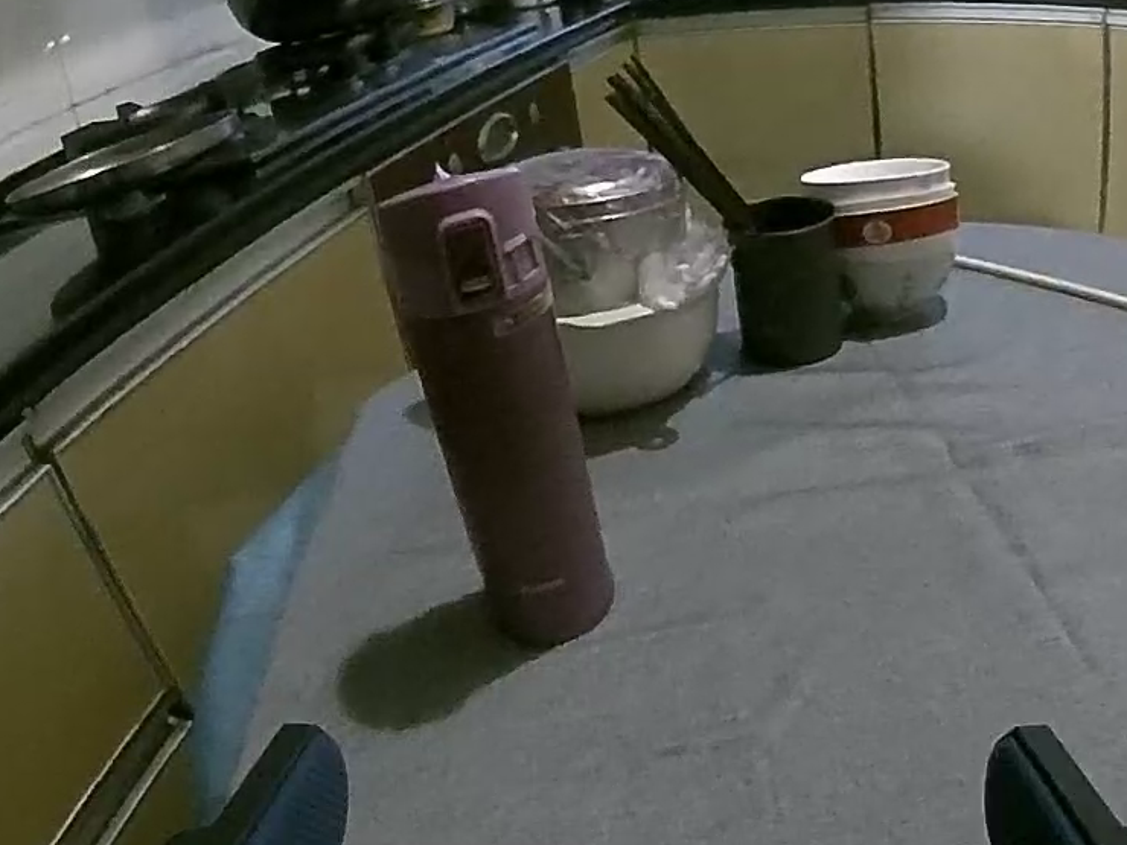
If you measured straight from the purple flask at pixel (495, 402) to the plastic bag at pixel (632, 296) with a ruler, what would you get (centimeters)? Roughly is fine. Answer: 21 cm
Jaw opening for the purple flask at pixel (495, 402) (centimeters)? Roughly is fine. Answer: I'd say 6 cm.
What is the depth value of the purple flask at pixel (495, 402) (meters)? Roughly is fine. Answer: Looks like 0.38 m.
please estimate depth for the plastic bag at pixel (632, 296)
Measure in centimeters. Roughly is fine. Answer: Somewhere near 56 cm.
